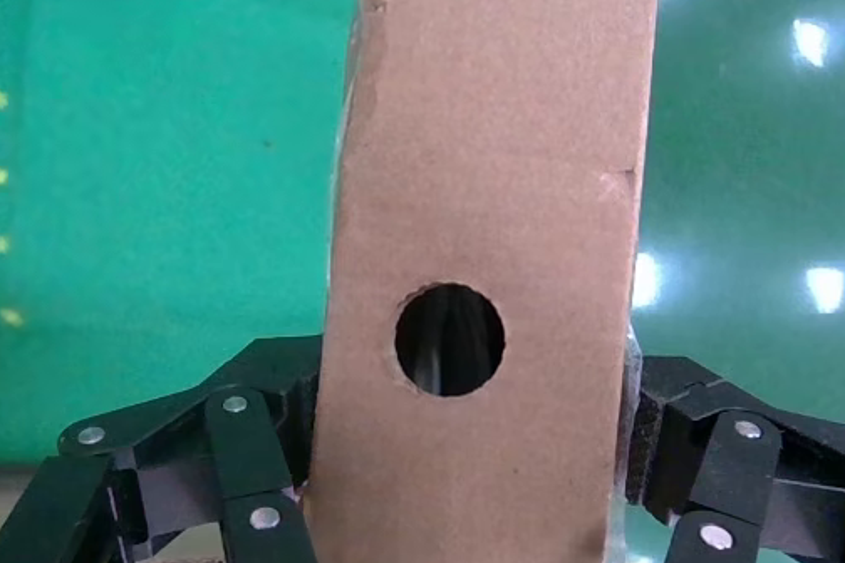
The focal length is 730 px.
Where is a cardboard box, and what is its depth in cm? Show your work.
Location: (518, 453)
Edges: (334, 245), (628, 271)
Apparent span = sqrt((628 - 334)^2 + (271 - 245)^2) = 295 px
Actual span ≈ 4.8 cm
Distance = focal length * actual span / apparent span = 730 * 4.8 / 295 = 11.9 cm
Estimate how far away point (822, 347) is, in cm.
78.3
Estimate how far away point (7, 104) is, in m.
0.497
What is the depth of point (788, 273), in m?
0.772
